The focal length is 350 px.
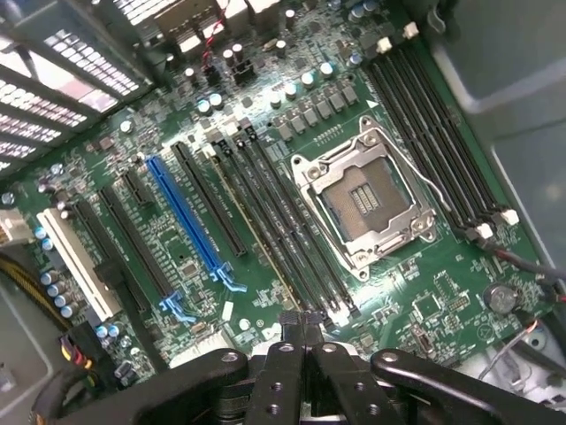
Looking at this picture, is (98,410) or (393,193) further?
(393,193)

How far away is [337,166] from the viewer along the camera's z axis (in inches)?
9.65

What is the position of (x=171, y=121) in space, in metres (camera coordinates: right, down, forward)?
(-0.079, -0.068, 0.248)

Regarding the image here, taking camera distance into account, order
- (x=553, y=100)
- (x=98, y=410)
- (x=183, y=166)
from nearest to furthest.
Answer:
(x=98, y=410) → (x=553, y=100) → (x=183, y=166)

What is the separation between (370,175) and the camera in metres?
0.247

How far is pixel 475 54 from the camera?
21.6 cm

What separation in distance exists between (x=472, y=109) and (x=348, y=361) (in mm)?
216

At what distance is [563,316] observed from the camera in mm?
270

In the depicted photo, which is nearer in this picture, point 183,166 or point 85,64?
point 85,64

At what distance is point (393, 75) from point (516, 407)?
0.220m

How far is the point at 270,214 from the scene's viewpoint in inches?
9.88

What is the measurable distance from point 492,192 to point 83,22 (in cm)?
26.8

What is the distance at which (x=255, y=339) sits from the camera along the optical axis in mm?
256

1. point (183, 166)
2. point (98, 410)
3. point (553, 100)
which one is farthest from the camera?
point (183, 166)

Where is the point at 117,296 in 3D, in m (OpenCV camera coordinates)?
(-0.111, 0.054, 0.234)

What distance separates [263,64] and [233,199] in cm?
9.8

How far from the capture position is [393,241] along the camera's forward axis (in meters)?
0.248

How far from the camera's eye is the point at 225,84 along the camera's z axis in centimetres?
24.7

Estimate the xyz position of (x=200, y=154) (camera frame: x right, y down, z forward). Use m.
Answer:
(-0.058, -0.044, 0.248)

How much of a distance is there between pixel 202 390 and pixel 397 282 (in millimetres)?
197

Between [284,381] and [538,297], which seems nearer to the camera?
[284,381]

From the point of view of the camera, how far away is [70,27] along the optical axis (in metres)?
0.154

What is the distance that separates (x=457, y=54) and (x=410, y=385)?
0.730 feet
